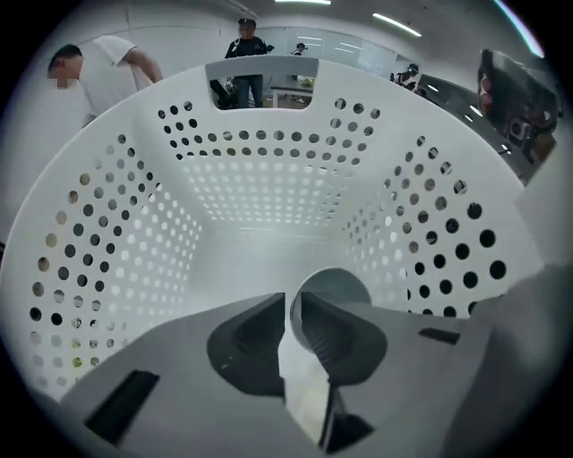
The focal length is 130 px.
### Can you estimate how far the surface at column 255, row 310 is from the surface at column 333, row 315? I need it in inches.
~2.1 in

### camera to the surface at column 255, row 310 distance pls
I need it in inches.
Depth: 3.2 in.

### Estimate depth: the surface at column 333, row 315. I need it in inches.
Looks like 3.2 in.

